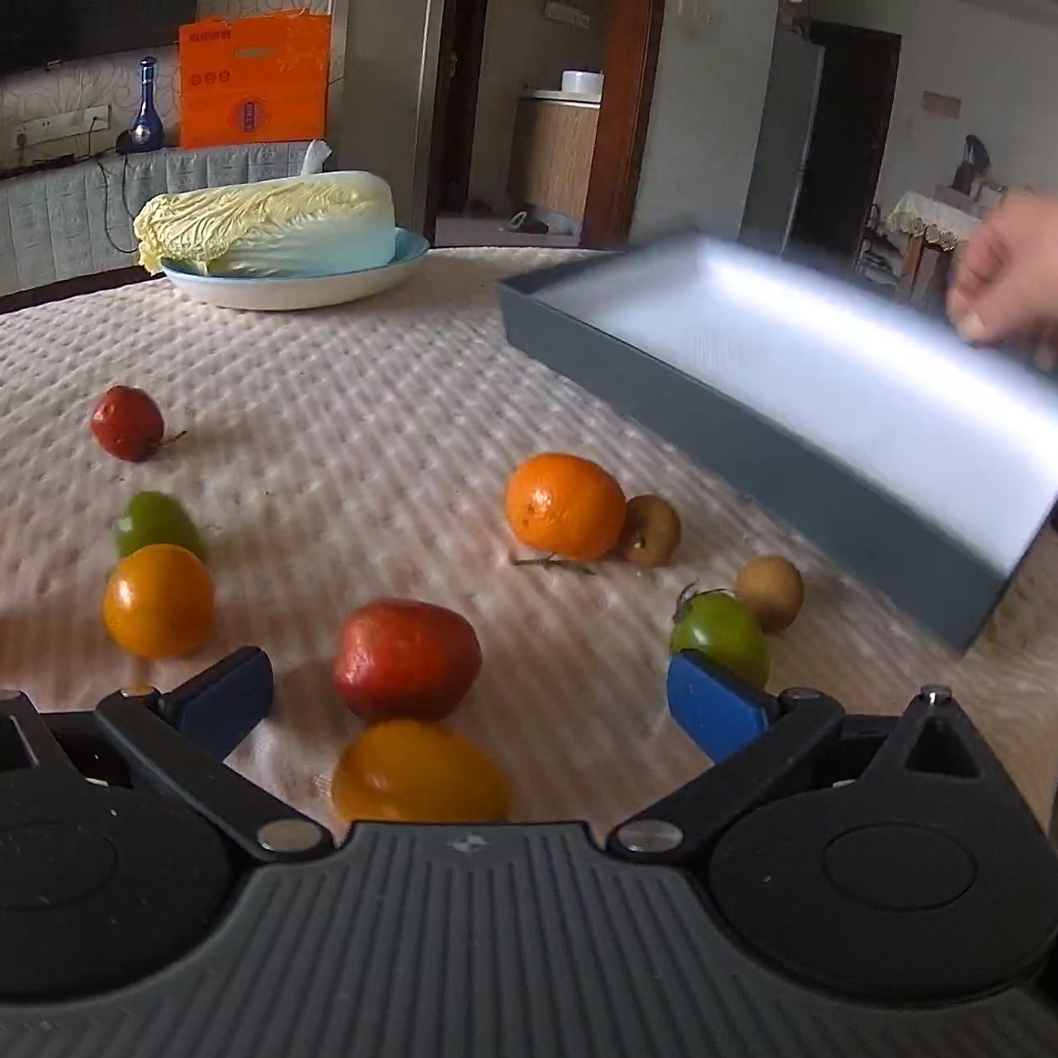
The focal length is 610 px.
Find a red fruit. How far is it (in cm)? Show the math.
Pixel: (406, 657)
Edges: (336, 660), (480, 660)
Apparent size = 480 - 336 = 144 px
True size ≈ 3.5 cm
Distance from the camera = focal length · true size / apparent size = 610 · 3.5 / 144 = 14.8 cm
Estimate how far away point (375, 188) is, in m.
0.395
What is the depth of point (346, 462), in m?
0.244
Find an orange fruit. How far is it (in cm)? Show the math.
Pixel: (565, 506)
Edges: (507, 486), (623, 524)
Apparent size = √((623 - 507)² + (524 - 486)²) = 122 px
True size ≈ 4.0 cm
Distance from the camera = focal length · true size / apparent size = 610 · 4.0 / 122 = 20.0 cm
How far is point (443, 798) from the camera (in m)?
0.110
